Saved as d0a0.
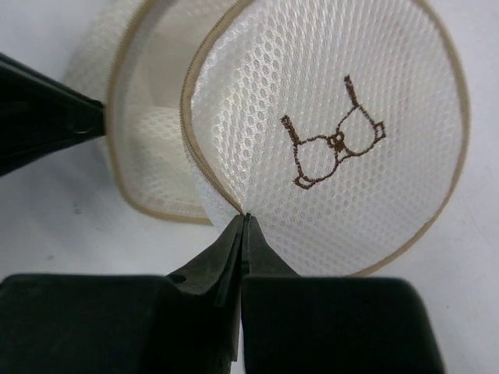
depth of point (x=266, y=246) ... 0.103 meters
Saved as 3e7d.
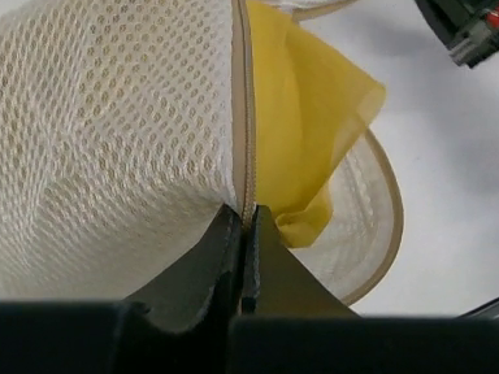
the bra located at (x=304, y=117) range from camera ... 0.181 meters
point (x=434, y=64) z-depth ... 0.424 meters
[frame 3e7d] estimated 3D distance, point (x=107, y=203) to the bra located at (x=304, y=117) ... 0.074 meters
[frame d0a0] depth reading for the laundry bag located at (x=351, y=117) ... 0.157 meters
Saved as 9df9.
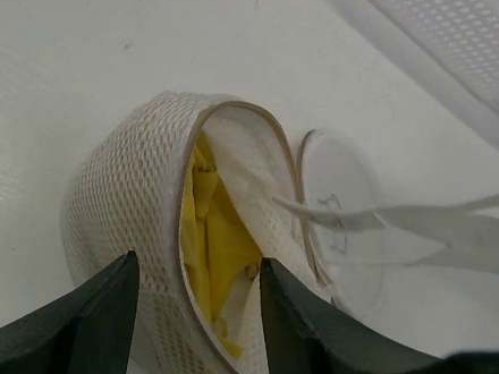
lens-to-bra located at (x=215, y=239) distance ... 0.276 meters
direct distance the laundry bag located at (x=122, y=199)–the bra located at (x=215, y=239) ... 0.099 meters
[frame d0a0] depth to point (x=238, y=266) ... 0.089 meters
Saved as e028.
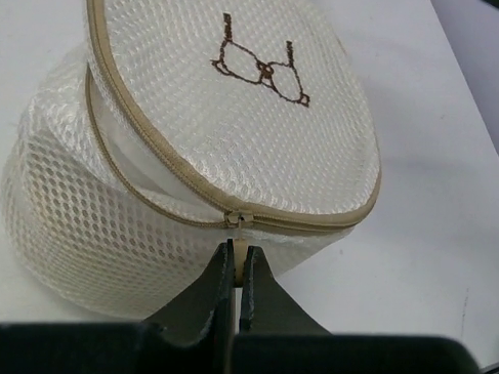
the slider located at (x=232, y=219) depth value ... 0.139 meters
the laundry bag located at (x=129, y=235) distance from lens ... 0.161 meters
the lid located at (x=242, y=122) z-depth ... 0.165 meters
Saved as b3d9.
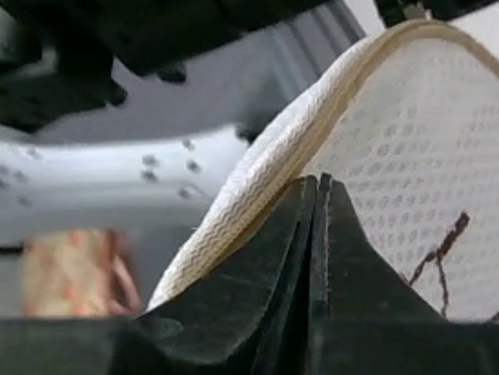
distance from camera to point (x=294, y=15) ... 0.279 meters
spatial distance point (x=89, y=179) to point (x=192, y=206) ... 0.069 meters
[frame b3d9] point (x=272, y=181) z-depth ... 0.148 meters
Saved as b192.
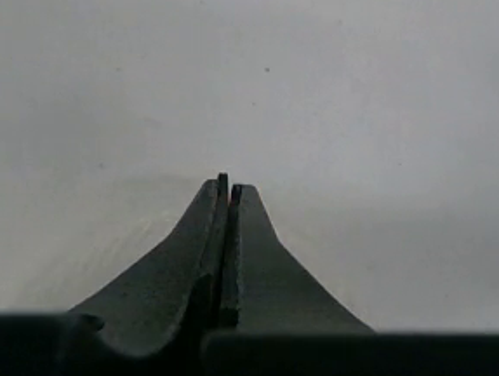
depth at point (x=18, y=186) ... 0.306 meters
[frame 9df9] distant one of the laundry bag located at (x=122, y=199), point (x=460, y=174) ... point (x=460, y=174)
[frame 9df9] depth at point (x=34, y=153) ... 0.263 meters
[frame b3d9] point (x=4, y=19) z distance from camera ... 0.288 meters
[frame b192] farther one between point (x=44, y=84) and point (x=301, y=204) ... point (x=301, y=204)
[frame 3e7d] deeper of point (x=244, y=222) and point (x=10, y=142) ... point (x=10, y=142)
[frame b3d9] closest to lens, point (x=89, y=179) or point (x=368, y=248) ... point (x=368, y=248)
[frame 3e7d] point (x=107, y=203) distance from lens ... 0.159 meters
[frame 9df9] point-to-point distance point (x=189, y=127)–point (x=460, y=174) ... 0.437 meters
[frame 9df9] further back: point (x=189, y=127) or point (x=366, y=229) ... point (x=366, y=229)
